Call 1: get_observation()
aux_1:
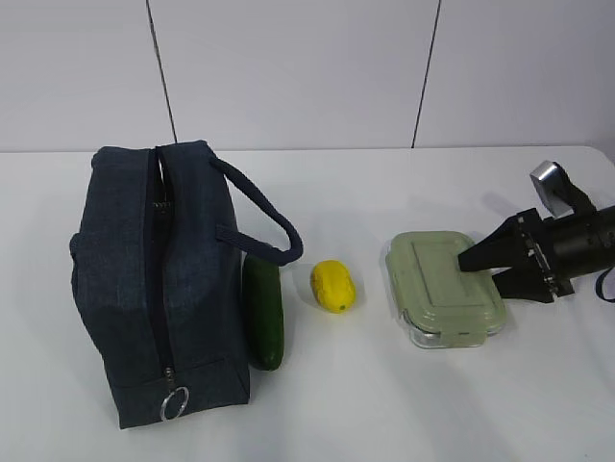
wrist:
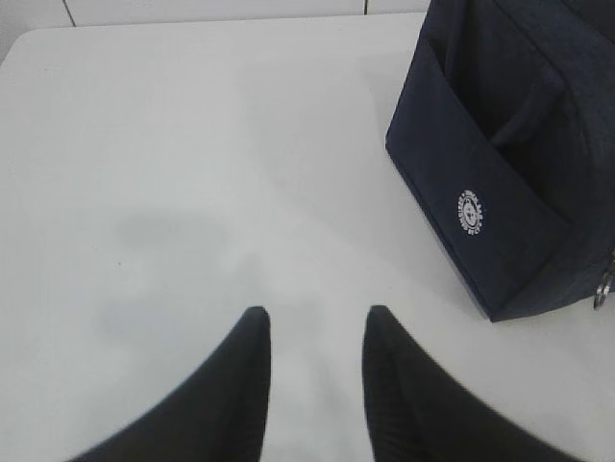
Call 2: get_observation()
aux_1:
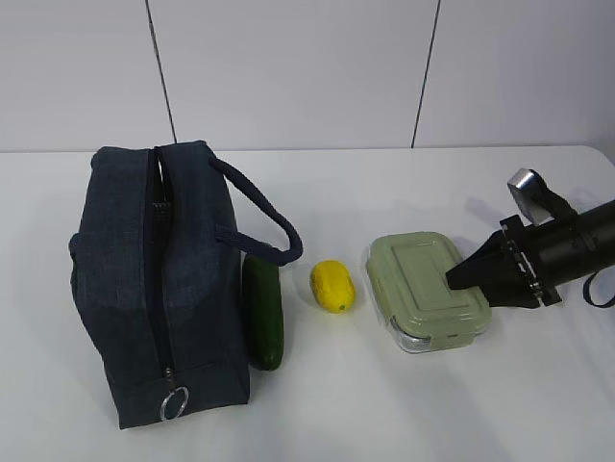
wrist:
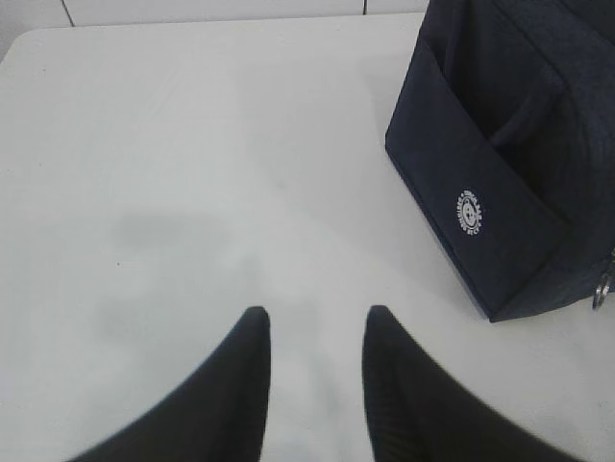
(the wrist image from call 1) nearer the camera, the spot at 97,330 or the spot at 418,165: The spot at 97,330
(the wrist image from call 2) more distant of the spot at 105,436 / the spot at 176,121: The spot at 176,121
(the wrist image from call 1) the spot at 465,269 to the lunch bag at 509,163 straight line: 10.2 cm
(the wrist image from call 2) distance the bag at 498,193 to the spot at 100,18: 50.7 cm
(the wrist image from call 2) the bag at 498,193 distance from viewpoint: 29.0 cm
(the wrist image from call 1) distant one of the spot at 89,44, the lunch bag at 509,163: The spot at 89,44
